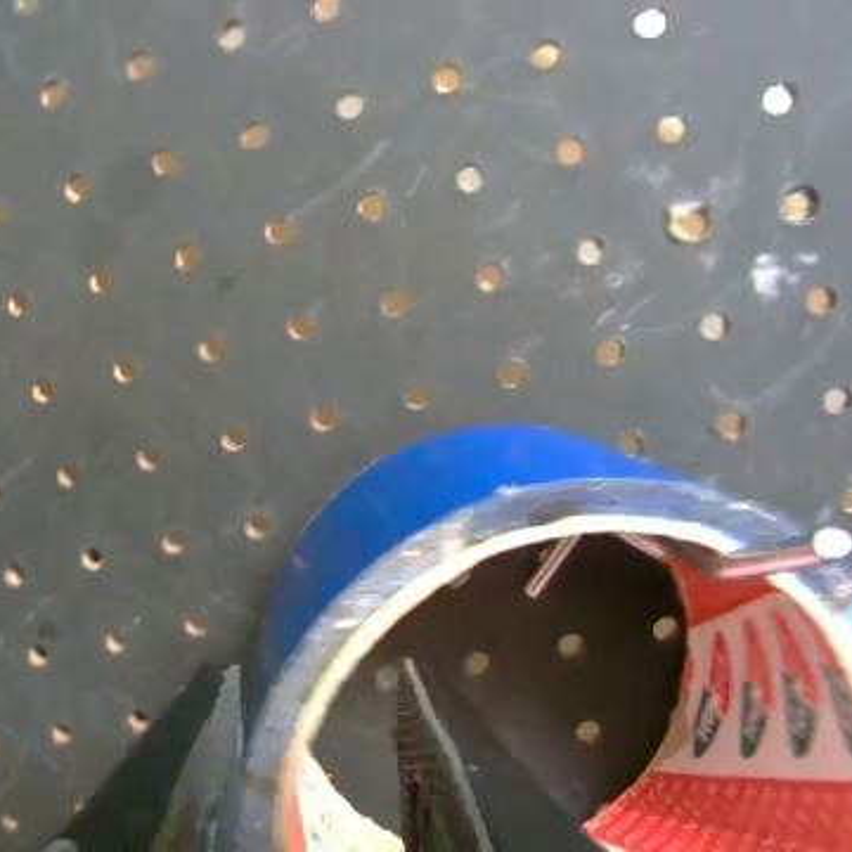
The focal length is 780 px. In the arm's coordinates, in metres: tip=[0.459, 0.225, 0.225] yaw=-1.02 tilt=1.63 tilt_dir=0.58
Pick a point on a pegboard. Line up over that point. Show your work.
Pegboard: at (50, 268)
Going straight down, the gripper lands at: (319, 670)
Offset right in the image ~ -0.066 m
Offset up in the image ~ 0.080 m
Image right, in the arm's axes = (cos(yaw), sin(yaw)) = (cos(-1.02), sin(-1.02)) = (0.523, -0.852)
Image up, in the arm's axes = (-sin(yaw), cos(yaw)) = (0.852, 0.523)
Move = offset right * image right + offset up * image up = -0.066 * (0.523, -0.852) + 0.080 * (0.852, 0.523) = (0.034, 0.098) m
Target = tip + move = (0.459, 0.225) + (0.034, 0.098) = (0.493, 0.323) m
Length of the move = sqrt(0.034**2 + 0.098**2) = 0.104 m
Lined up before the move (within 0.02 m)? 0.104 >= 0.02, so no
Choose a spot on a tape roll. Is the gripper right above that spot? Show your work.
Tape roll: at (808, 782)
Going straight down, the gripper lands at: (319, 670)
Offset right in the image ~ 0.072 m
Offset up in the image ~ 0.002 m
Image right, in the arm's axes = (cos(yaw), sin(yaw)) = (cos(-1.02), sin(-1.02)) = (0.523, -0.852)
Image up, in the arm's axes = (-sin(yaw), cos(yaw)) = (0.852, 0.523)
Move = offset right * image right + offset up * image up = 0.072 * (0.523, -0.852) + 0.002 * (0.852, 0.523) = (0.039, -0.060) m
Target = tip + move = (0.459, 0.225) + (0.039, -0.060) = (0.498, 0.165) m
Length of the move = sqrt(0.039**2 + (-0.060)**2) = 0.072 m
Lined up (within 0.02 m)? 0.072 >= 0.02, so no
